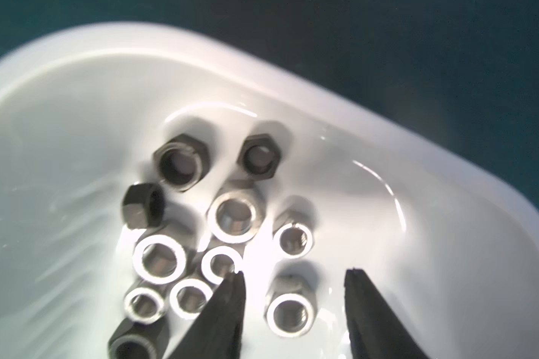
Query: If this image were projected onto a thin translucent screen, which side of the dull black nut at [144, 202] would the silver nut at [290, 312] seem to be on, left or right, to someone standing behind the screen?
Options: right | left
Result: left
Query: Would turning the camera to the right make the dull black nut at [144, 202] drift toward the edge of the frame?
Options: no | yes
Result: yes
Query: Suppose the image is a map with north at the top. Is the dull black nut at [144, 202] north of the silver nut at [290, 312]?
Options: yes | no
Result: yes
